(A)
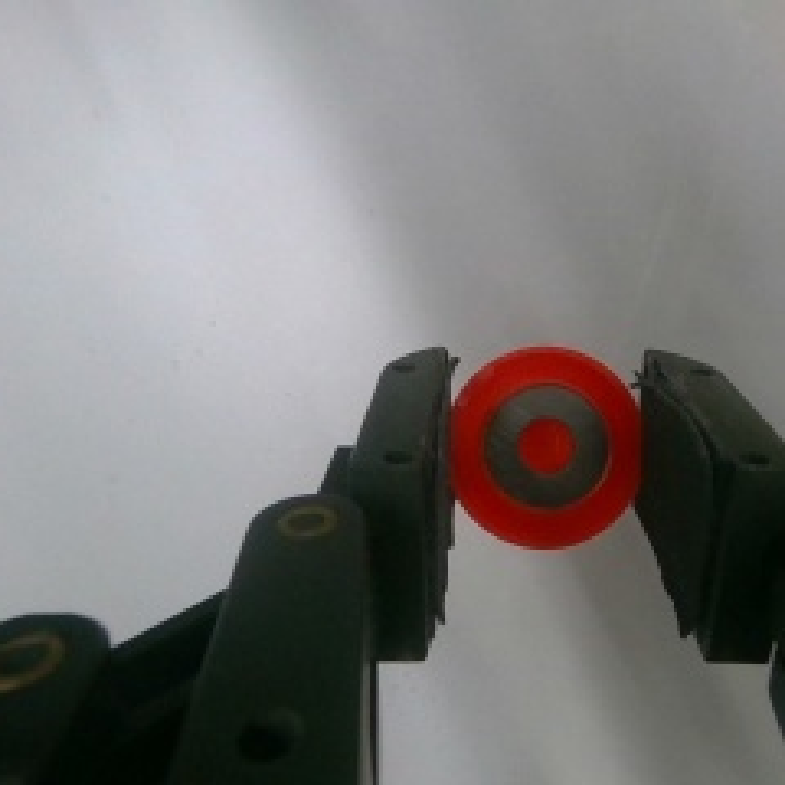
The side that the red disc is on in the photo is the right.
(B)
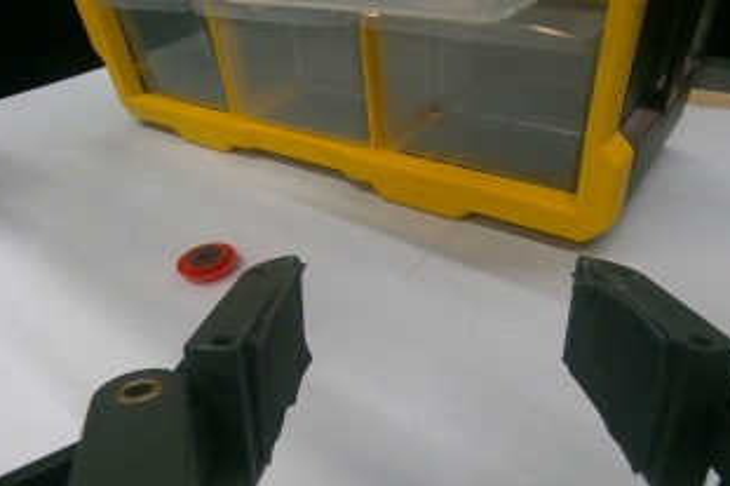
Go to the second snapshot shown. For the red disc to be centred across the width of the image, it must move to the right.
